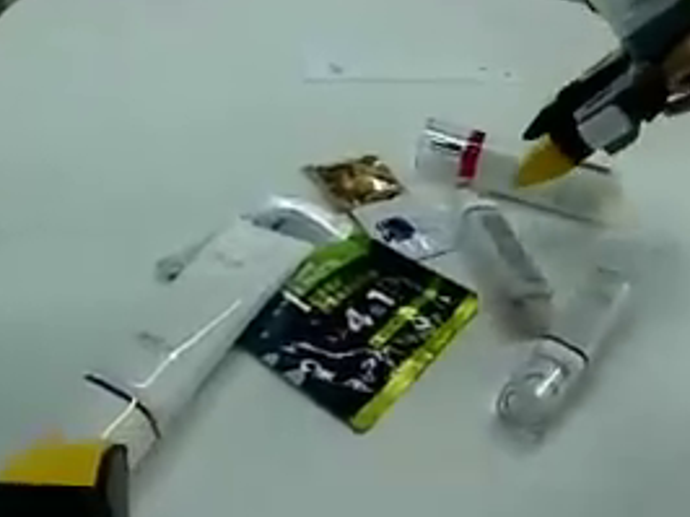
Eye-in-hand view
[request] Report the depth value at the spot at pixel x=507, y=48.
[reply] That's 75.4 cm.
[request] Work out how far the white bottle at pixel x=473, y=159 is from the camera's viewpoint.
[reply] The camera is 41.3 cm from the white bottle at pixel x=473, y=159.
[request] Can you tell how far the spot at pixel x=623, y=349 is from the camera?
[reply] It's about 30.3 cm away.
[request] How far does the spot at pixel x=548, y=398 lie from the point of view of this shot?
[reply] I'd estimate 24.7 cm.
[request] Can you measure the spot at pixel x=507, y=48 to the white bottle at pixel x=473, y=159?
[reply] About 43.9 cm apart.
[request] Is the spot at pixel x=167, y=138 nearer the camera than the spot at pixel x=642, y=507 is? Return a boolean.
[reply] false
[request] Which sits in front relative to the camera, the spot at pixel x=364, y=359 or the spot at pixel x=190, y=84?
[reply] Looks like the spot at pixel x=364, y=359.
